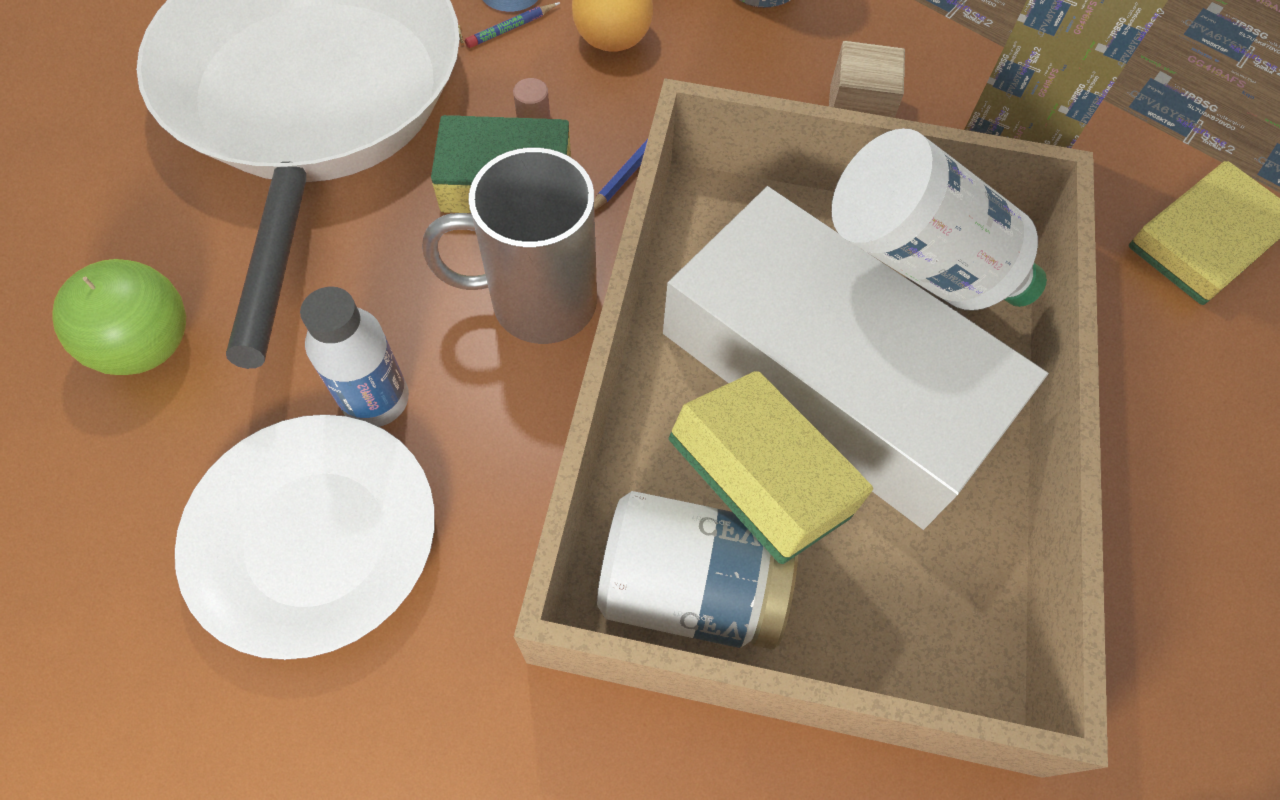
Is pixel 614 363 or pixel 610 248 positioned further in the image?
pixel 610 248

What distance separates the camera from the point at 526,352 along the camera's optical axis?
2.030 feet

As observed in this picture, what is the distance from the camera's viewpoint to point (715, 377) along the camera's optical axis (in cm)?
61.0

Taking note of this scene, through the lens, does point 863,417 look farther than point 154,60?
No

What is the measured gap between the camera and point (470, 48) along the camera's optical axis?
0.75 m

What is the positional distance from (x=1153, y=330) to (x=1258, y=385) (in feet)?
0.25

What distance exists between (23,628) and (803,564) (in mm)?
466

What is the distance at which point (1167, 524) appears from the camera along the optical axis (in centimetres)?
57.4

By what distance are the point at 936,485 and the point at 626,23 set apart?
0.43m

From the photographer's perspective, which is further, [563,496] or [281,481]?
[281,481]

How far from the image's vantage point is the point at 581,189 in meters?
0.56

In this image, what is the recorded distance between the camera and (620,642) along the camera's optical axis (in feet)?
1.50

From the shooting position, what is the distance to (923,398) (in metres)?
0.53

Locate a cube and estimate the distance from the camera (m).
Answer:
(868, 79), 0.676 m

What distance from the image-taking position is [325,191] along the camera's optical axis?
0.68 meters

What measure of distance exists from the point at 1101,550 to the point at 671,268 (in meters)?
0.33

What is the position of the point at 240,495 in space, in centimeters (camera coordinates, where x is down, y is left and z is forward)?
(5.9, 24.9, 55.7)

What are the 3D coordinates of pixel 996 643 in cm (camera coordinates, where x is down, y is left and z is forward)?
(14.5, -21.3, 53.4)
